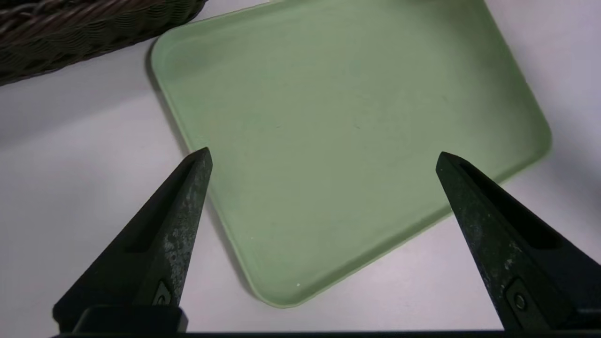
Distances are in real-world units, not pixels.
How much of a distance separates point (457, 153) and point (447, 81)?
0.08 m

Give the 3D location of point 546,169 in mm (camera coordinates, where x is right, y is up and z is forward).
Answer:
(292, 2, 355)

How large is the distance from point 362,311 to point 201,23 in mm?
306

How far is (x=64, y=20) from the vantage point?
0.17 metres

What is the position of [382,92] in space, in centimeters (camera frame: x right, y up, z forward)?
(8.8, 8.4, 32.1)

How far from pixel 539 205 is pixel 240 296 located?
0.34m

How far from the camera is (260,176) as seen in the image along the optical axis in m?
0.28

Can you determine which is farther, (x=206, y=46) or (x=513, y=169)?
(x=513, y=169)

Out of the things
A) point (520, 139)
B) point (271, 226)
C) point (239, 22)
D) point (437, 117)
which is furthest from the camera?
point (520, 139)

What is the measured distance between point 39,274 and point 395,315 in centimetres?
30.0

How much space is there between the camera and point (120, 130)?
0.853ft

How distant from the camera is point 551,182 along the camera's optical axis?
0.35 metres

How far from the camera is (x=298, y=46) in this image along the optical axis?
309mm

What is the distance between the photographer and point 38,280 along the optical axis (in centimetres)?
22.8

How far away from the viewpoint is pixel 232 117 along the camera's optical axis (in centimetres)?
28.1

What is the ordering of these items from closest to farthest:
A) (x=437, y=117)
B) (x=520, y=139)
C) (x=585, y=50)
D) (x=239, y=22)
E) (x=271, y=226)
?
(x=271, y=226) < (x=239, y=22) < (x=437, y=117) < (x=520, y=139) < (x=585, y=50)

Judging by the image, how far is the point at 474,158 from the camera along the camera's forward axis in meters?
0.33

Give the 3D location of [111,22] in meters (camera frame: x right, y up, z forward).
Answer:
(-0.135, 0.106, 0.214)

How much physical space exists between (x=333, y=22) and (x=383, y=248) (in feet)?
0.79

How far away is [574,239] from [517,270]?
37.7 cm

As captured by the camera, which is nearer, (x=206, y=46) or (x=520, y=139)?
(x=206, y=46)

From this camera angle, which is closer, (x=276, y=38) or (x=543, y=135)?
(x=276, y=38)

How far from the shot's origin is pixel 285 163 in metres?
0.28
